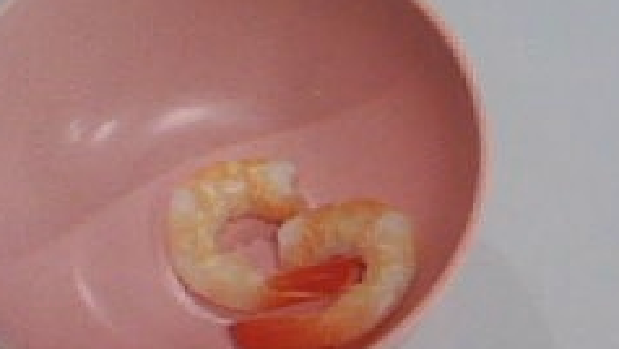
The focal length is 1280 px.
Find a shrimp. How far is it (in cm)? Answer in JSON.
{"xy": [232, 191], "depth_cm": 35.0}
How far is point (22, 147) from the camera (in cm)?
32.8
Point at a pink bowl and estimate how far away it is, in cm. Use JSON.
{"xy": [180, 48], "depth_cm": 35.1}
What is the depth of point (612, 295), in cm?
35.2
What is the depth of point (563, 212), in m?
0.364
